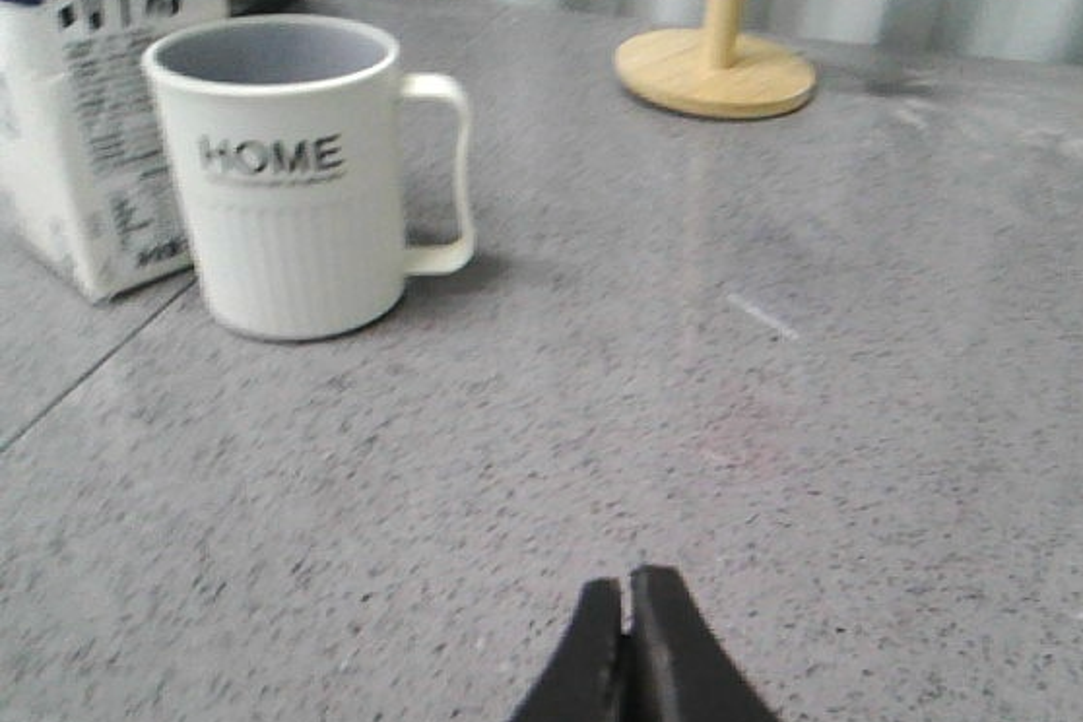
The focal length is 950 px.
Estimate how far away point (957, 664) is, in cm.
25.5
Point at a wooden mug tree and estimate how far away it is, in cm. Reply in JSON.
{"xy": [709, 70], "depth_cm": 60.0}
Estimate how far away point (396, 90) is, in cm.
33.6
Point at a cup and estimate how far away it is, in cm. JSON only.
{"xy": [278, 103], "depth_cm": 30.3}
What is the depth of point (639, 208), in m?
0.467
